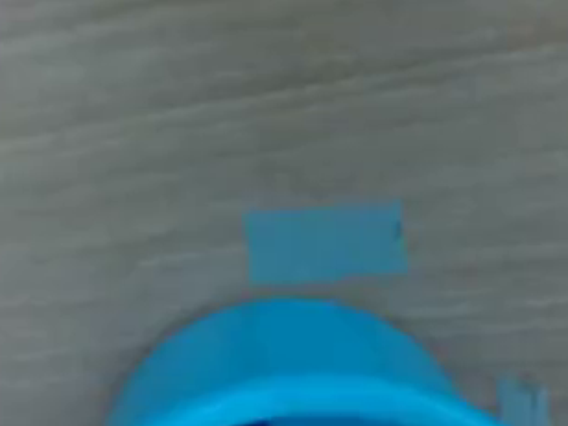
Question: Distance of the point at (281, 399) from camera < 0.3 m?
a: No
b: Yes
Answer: b: Yes

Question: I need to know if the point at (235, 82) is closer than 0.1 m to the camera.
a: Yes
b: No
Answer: b: No

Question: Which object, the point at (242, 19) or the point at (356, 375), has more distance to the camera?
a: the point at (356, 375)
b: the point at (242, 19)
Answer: b: the point at (242, 19)

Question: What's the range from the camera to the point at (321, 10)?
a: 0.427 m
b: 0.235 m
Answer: b: 0.235 m

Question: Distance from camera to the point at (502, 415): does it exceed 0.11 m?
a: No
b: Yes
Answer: b: Yes

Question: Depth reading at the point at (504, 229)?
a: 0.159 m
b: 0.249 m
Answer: b: 0.249 m

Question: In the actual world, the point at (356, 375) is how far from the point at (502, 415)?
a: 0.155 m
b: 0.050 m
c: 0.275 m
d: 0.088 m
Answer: d: 0.088 m

